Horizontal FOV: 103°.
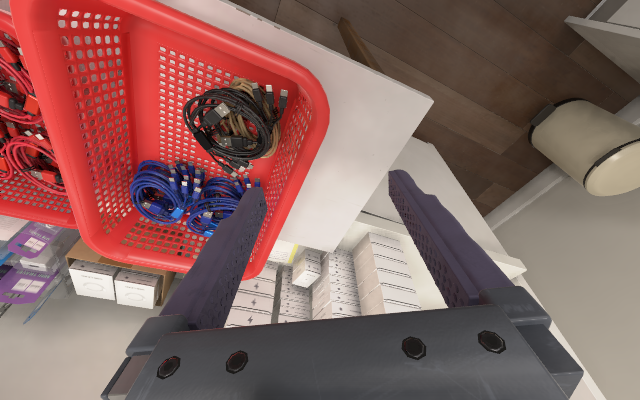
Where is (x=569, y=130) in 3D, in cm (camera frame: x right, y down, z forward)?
(99.3, -27.7, 102.4)

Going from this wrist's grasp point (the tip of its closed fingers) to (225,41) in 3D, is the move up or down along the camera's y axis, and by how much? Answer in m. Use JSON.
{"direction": "up", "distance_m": 0.120}

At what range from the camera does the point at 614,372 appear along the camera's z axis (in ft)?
3.104

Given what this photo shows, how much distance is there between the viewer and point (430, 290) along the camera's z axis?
2.416ft

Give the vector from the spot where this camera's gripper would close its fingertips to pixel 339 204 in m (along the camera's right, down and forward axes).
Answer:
(0.032, 0.014, 0.301)

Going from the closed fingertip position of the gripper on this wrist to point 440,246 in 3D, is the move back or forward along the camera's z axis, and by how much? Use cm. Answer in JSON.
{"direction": "back", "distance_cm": 7.5}

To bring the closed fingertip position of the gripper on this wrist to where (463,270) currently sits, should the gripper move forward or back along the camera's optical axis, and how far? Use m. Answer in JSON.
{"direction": "back", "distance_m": 0.086}

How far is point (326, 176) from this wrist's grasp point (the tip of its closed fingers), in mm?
260

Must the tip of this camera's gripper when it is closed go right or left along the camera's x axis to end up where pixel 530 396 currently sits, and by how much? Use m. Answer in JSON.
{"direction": "right", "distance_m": 0.031}

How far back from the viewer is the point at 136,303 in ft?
1.657

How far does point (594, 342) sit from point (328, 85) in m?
1.457

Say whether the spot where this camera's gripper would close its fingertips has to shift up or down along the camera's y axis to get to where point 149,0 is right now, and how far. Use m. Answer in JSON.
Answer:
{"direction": "up", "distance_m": 0.141}

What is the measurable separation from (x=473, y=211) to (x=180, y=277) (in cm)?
89.8

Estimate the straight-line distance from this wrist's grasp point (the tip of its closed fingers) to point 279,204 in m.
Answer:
0.184

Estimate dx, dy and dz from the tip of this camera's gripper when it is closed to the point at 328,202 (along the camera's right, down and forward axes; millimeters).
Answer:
(12, 11, 297)

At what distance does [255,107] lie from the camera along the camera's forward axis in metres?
0.307

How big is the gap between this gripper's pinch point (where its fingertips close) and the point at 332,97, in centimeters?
21.3

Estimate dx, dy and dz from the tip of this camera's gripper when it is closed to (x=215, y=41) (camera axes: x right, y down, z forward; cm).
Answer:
(-8.7, -12.0, 3.7)

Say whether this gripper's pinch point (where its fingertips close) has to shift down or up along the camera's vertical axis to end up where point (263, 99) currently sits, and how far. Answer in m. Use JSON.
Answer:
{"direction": "up", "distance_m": 0.116}

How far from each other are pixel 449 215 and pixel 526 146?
152.3 cm
